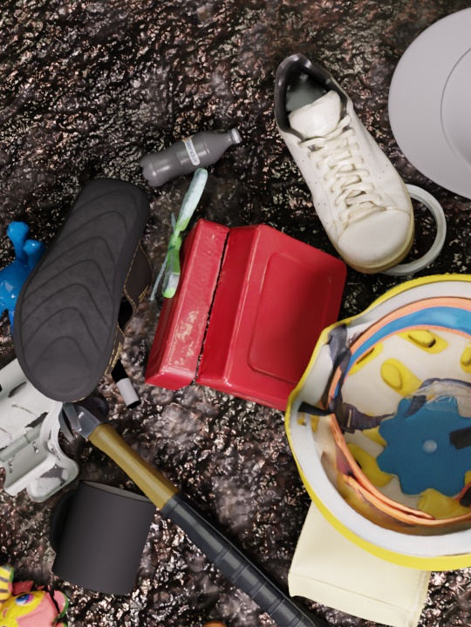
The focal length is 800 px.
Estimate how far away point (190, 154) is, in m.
0.832
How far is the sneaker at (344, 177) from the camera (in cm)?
76.9
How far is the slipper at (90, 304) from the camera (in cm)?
80.9
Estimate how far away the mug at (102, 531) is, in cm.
77.1
